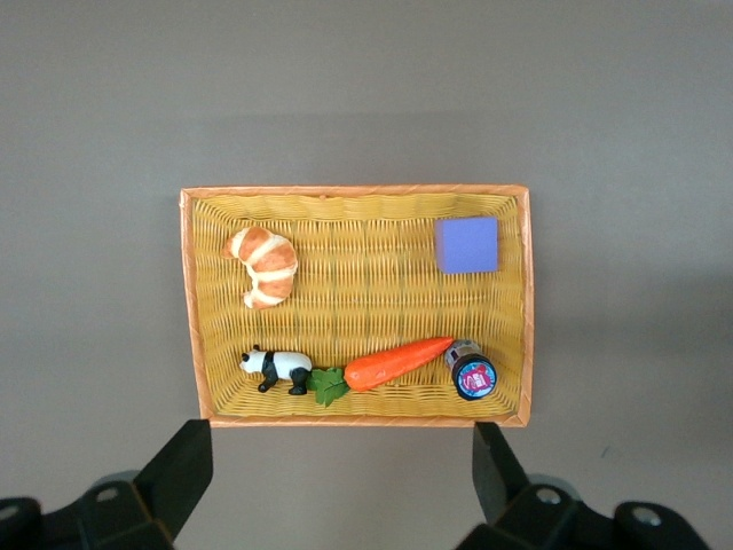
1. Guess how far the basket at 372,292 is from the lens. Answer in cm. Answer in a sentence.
From where the picture was taken, the basket at 372,292 is about 57.2 centimeters away.
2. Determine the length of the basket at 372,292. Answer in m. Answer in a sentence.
Tip to tip, the basket at 372,292 measures about 0.398 meters.
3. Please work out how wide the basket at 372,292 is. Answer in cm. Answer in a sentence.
The span of the basket at 372,292 from edge to edge is 27.8 centimeters.
